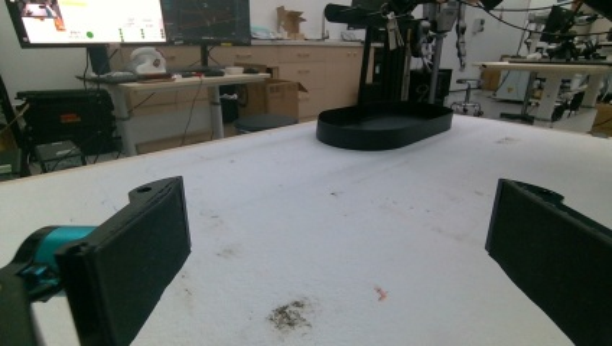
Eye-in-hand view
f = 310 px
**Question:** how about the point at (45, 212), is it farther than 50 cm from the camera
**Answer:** No

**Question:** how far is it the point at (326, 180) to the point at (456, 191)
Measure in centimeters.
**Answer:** approx 13.4 cm

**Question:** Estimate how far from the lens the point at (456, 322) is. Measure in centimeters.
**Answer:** Somewhere near 16.6 cm.

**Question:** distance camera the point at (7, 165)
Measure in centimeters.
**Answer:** Estimated at 123.9 cm.

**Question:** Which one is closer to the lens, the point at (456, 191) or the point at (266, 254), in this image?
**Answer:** the point at (266, 254)

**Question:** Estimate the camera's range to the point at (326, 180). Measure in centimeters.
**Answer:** Its depth is about 34.1 cm.

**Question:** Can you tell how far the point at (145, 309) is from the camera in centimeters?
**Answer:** Looks like 6.8 cm.

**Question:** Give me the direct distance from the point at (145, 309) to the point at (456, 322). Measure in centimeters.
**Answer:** Best guess: 16.0 cm.

